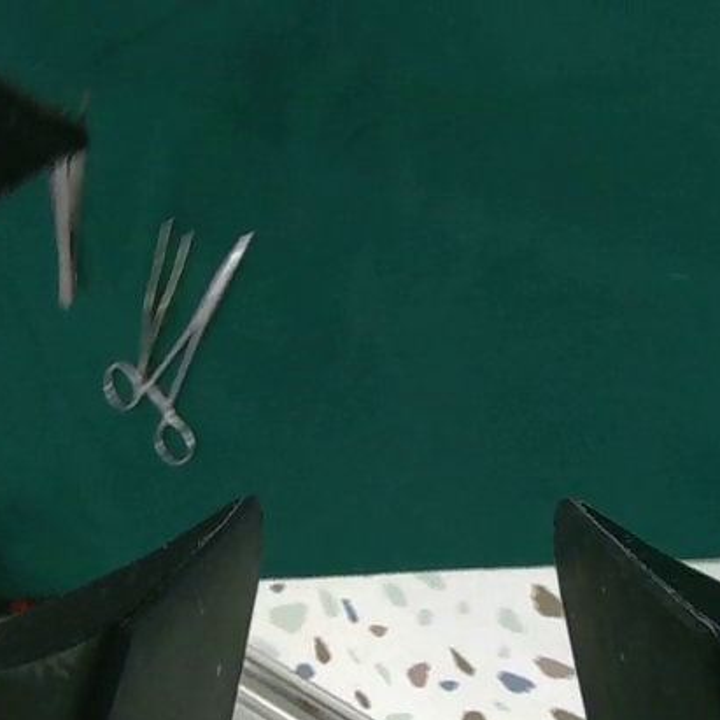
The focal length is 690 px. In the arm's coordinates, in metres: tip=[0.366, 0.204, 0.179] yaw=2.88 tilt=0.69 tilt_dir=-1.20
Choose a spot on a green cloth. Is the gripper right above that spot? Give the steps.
Green cloth: at (533, 281)
Spot straight below the gripper: (580, 357)
Offset right in the image: about -0.022 m
Offset up in the image: about 0.030 m
Image right, in the arm's axes = (cos(yaw), sin(yaw)) = (cos(2.88), sin(2.88)) = (-0.966, 0.259)
Image up, in the arm's axes = (-sin(yaw), cos(yaw)) = (-0.259, -0.966)
Move = offset right * image right + offset up * image up = -0.022 * (-0.966, 0.259) + 0.030 * (-0.259, -0.966) = (0.013, -0.035) m
Goal = tip + move = (0.366, 0.204) + (0.013, -0.035) = (0.379, 0.169) m
Distance to move = sqrt(0.013^2 + (-0.035)^2) = 0.037 m
Lined up (within 0.02 m)? 0.037 >= 0.02, so no
